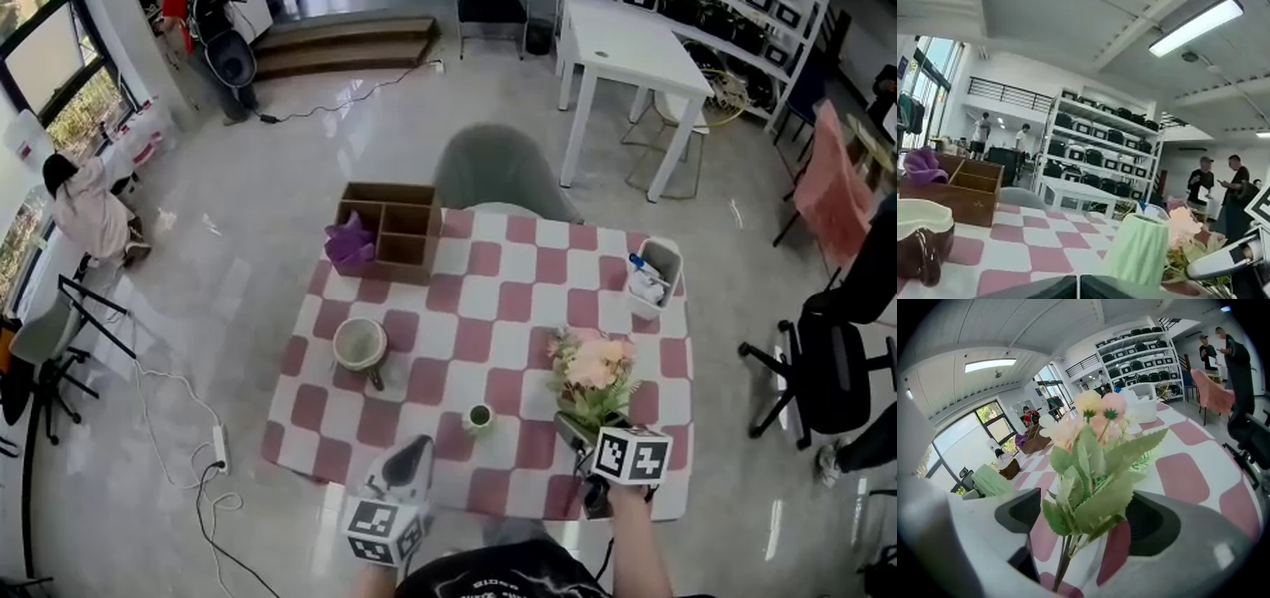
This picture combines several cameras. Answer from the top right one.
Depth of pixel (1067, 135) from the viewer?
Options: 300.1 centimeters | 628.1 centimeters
300.1 centimeters
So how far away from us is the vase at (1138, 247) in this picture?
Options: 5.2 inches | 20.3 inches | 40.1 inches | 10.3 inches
5.2 inches
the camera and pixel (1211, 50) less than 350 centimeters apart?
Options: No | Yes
Yes
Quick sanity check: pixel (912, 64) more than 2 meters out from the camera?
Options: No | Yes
Yes
